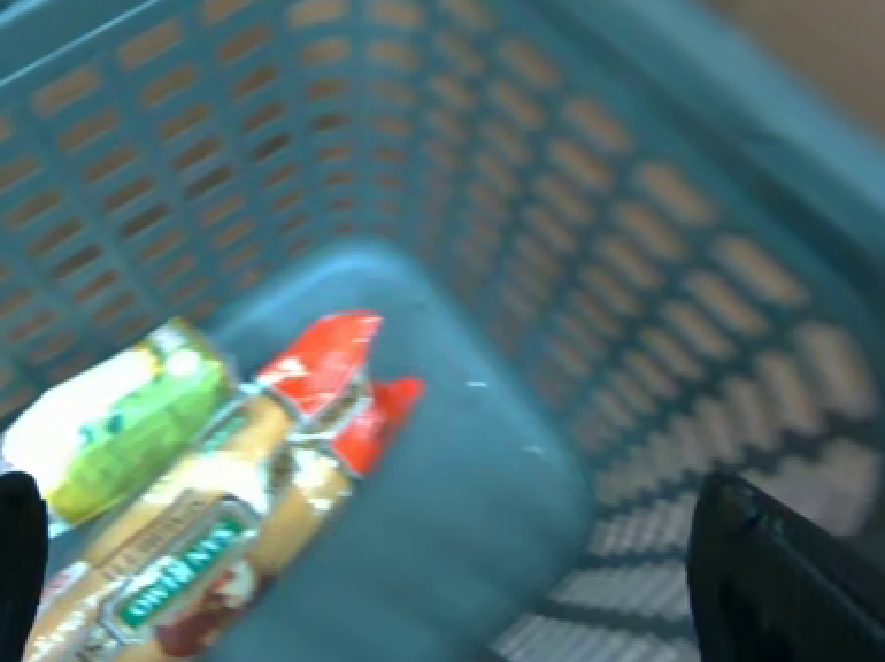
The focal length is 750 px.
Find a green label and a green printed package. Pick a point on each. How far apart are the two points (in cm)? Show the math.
Green label: at (180, 568), depth ≈ 35.0 cm
Green printed package: at (104, 433), depth ≈ 37.7 cm
Difference across the image ≈ 7.3 cm
Depth difference = 37.7 - 35.0 = 2.7 cm
Total distance = √(difference across the image² + depth difference²) = √(7.3² + 2.7²) = 7.8 cm
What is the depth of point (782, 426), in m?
0.238
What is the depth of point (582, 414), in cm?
37.7
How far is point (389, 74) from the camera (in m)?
0.338
